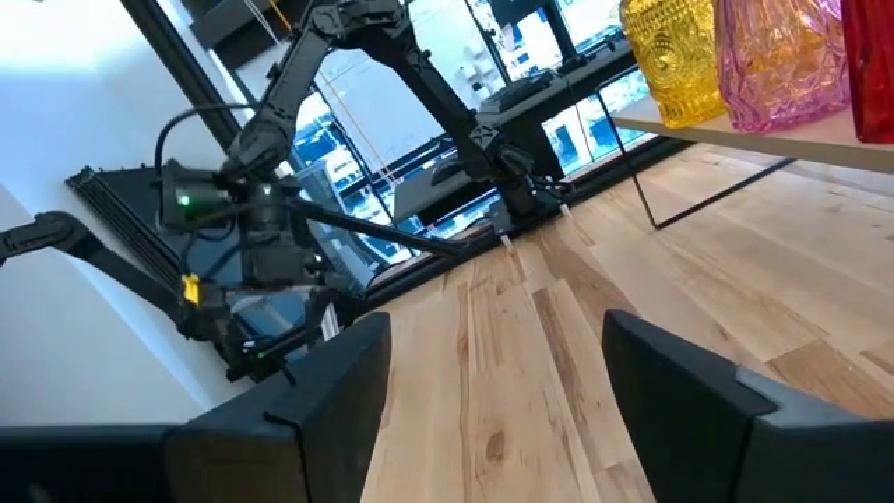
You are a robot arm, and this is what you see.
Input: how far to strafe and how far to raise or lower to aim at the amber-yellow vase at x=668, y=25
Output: Right 13.6 cm / up 9.3 cm
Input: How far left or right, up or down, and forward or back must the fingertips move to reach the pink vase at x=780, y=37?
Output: Right 15.0 cm / up 7.8 cm / forward 15.2 cm
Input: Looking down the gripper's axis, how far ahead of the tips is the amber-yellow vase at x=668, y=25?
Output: 25.2 cm
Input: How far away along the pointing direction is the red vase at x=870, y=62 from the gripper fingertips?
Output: 8.9 cm
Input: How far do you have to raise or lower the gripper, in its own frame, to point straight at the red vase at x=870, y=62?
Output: Up 6.3 cm
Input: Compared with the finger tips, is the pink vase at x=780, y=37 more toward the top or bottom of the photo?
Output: Top
